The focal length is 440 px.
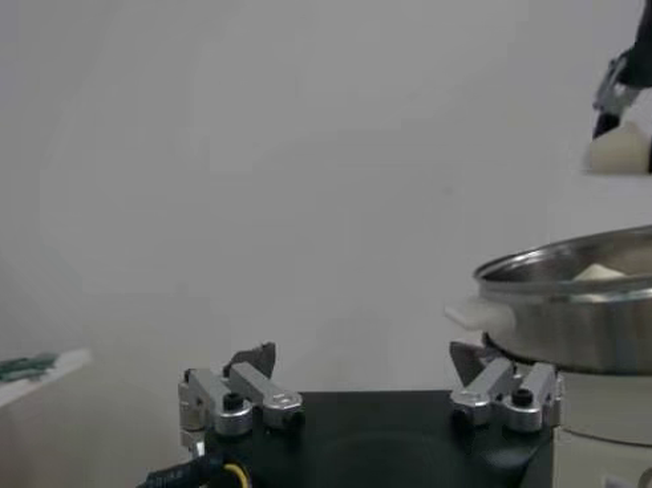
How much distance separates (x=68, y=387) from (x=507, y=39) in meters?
0.922

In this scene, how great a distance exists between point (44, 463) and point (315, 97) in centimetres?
76.0

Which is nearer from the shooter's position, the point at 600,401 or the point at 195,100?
the point at 600,401

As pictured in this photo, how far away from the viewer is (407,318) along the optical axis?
28.05 inches

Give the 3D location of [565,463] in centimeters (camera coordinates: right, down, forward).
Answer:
(20.1, 18.5, 35.5)

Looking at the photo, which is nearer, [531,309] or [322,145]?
[531,309]

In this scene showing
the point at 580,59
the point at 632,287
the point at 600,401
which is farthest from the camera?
the point at 580,59

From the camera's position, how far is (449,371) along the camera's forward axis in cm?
71.4

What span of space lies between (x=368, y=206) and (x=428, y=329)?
0.739ft

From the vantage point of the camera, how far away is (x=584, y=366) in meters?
0.326

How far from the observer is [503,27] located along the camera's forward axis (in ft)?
2.265

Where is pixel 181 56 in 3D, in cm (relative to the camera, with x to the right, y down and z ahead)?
(-23.2, -30.1, 70.8)

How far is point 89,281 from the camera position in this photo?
72.6 centimetres

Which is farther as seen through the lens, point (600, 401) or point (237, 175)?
point (237, 175)

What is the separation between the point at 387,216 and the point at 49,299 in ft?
1.874

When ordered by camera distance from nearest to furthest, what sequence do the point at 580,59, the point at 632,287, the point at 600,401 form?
the point at 632,287 → the point at 600,401 → the point at 580,59

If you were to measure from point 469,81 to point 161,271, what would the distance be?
0.587 m

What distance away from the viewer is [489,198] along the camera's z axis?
700mm

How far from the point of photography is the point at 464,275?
0.707 metres

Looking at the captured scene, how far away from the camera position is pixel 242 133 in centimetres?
70.9

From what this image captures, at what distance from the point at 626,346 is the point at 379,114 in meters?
0.505

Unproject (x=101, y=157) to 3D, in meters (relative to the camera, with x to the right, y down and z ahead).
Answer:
(-0.363, -0.141, 0.717)

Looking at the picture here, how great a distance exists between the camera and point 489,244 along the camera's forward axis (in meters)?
0.703
